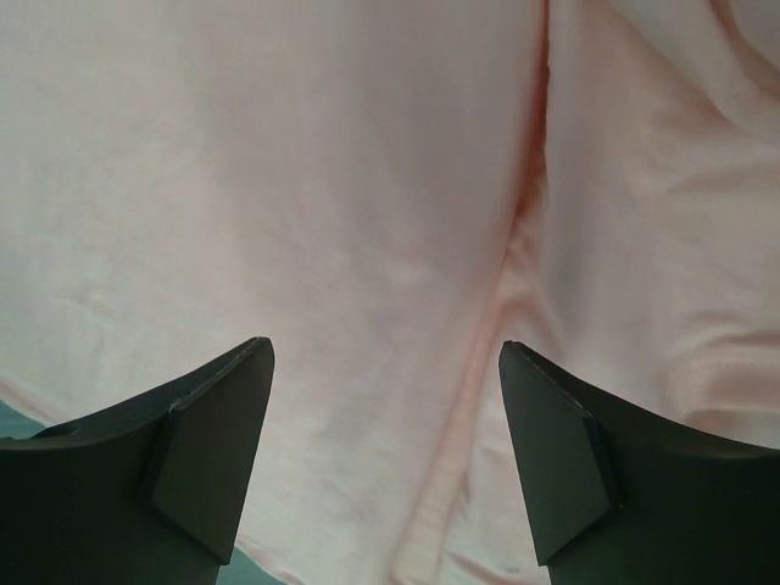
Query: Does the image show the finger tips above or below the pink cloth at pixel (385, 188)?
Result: below
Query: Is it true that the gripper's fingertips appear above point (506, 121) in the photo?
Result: no
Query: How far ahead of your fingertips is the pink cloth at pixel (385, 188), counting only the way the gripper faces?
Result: 0.074 metres
